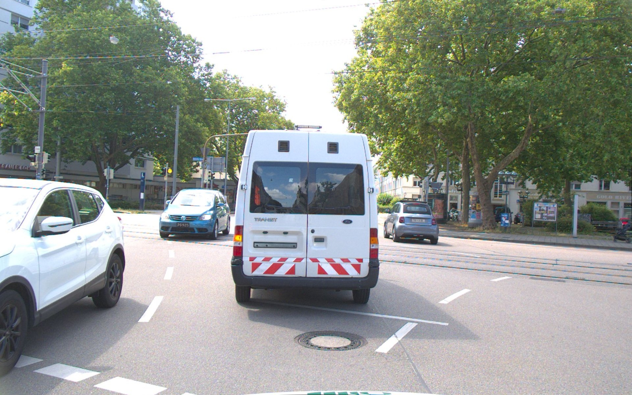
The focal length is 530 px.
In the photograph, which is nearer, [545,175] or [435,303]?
[435,303]

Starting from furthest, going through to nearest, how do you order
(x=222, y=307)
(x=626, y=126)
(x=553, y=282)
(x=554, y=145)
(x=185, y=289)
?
(x=554, y=145) → (x=626, y=126) → (x=553, y=282) → (x=185, y=289) → (x=222, y=307)

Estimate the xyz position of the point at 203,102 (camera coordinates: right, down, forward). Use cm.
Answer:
(-1229, -920, 5568)

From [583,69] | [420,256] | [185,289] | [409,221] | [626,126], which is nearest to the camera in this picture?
[185,289]

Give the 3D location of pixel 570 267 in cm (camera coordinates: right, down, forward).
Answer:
(617, 172, 1314)

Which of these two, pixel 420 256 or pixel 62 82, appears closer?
pixel 420 256

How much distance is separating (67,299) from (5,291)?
105 centimetres

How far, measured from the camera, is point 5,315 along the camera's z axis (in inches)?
169

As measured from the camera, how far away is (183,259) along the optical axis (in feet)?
38.8

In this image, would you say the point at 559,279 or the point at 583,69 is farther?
the point at 583,69

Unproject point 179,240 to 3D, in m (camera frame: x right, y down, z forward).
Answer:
(-4.28, 1.33, 16.02)

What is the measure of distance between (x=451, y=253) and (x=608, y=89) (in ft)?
66.1

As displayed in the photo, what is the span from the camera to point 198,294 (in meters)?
7.99

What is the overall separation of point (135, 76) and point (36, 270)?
152 feet

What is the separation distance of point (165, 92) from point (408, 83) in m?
27.3

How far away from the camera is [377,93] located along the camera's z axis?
34175 mm

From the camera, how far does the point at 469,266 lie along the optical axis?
12546mm

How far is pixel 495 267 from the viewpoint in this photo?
12452 millimetres

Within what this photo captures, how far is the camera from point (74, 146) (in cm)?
4871

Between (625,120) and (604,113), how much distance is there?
4.48ft

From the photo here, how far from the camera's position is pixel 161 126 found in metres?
49.3

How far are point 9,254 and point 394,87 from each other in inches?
1194

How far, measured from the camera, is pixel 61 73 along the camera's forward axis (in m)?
44.3
